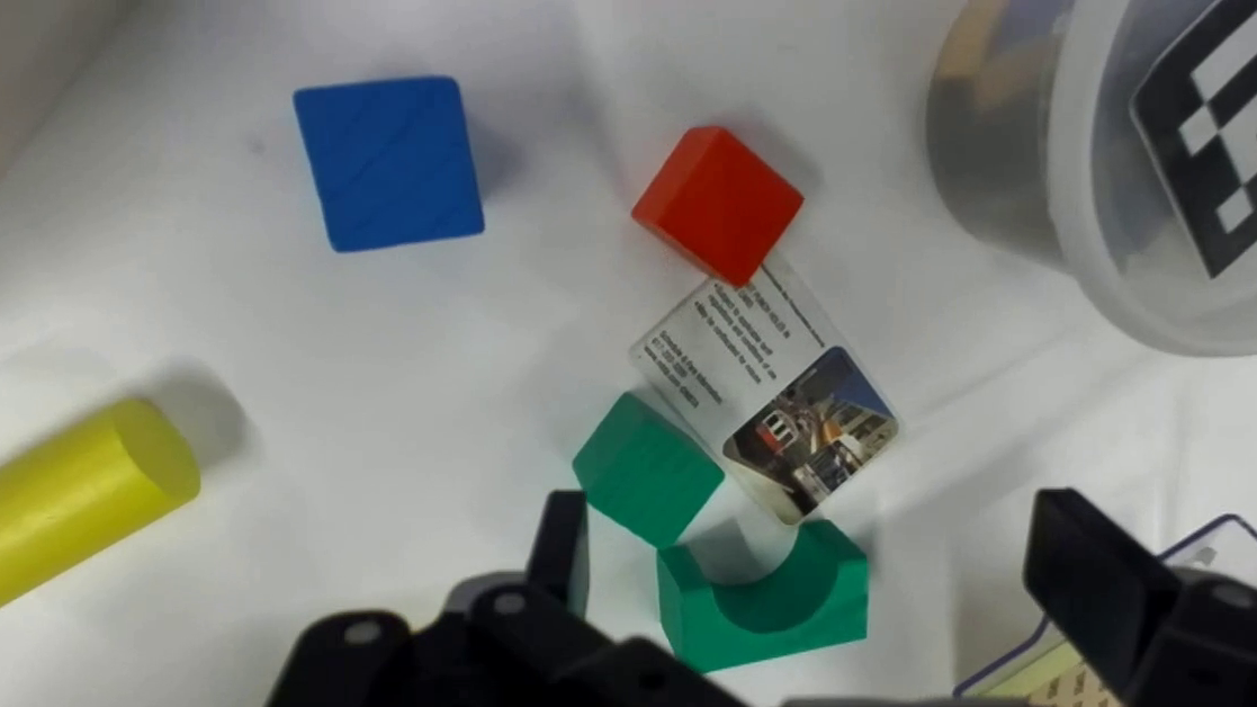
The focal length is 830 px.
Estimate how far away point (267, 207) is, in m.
0.21
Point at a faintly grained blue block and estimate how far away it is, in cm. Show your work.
Position in the image: (393, 167)
Endpoints: (375, 81), (403, 244)
Apparent size = sqrt((403 - 375)**2 + (244 - 81)**2) = 165 px
Actual size ~ 3.0 cm
Depth = focal length * actual size / apparent size = 830 * 3.0 / 165 = 15.1 cm
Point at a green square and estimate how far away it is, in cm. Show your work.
Position in the image: (646, 471)
Endpoints: (592, 433), (695, 515)
Apparent size = sqrt((695 - 592)**2 + (515 - 433)**2) = 132 px
Actual size ~ 3.8 cm
Depth = focal length * actual size / apparent size = 830 * 3.8 / 132 = 23.9 cm
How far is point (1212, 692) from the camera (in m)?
0.09
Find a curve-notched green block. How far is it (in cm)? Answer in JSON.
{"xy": [769, 614], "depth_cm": 25.7}
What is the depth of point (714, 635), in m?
0.24
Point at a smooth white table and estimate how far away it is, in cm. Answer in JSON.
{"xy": [403, 372], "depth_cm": 22.9}
